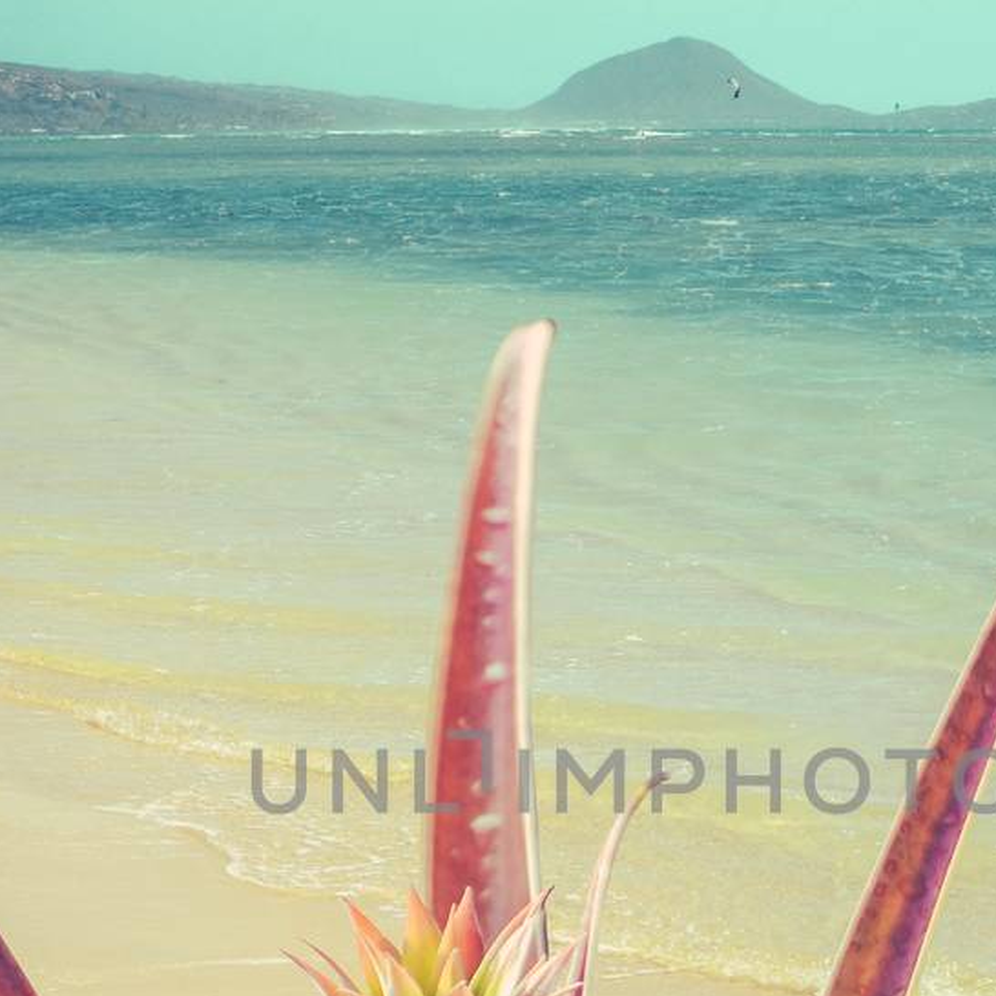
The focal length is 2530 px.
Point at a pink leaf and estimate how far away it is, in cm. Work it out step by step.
Position in the image: (489, 659)
Endpoints: (482, 922), (524, 327)
Span in the image = sqrt((524 - 482)**2 + (922 - 327)**2) = 596 px
True span ~ 17.5 cm
Depth = focal length * true span / span in the image = 2530 * 17.5 / 596 = 74.3 cm
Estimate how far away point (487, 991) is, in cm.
57.9
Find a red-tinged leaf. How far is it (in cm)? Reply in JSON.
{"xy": [903, 907], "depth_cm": 69.2}
